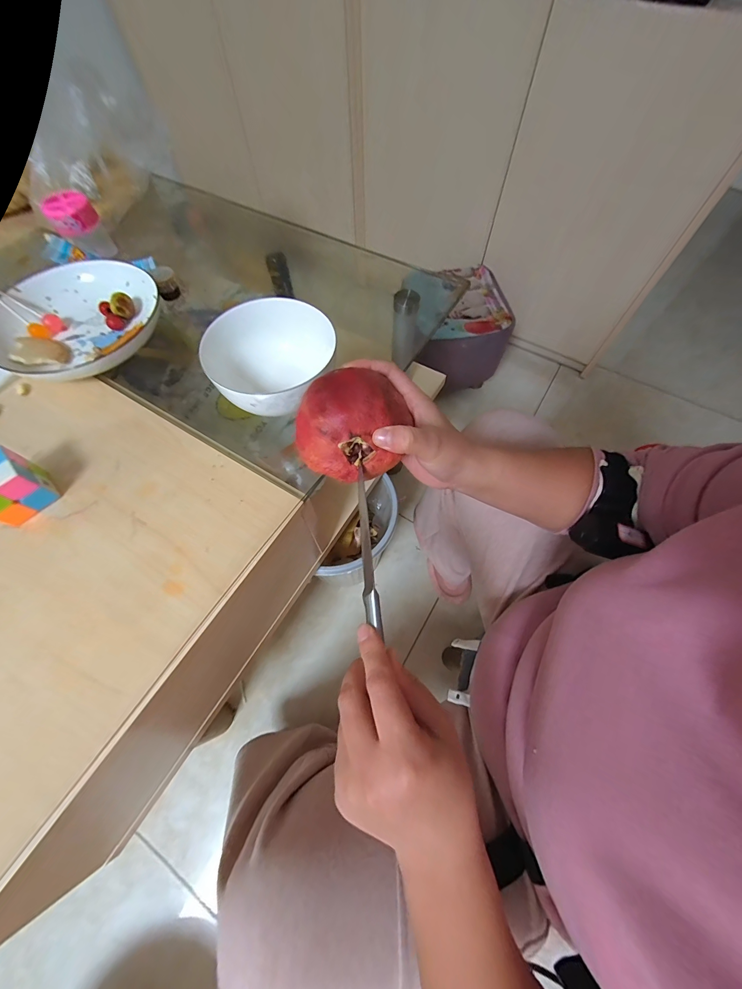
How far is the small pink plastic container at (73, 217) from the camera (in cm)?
50.6
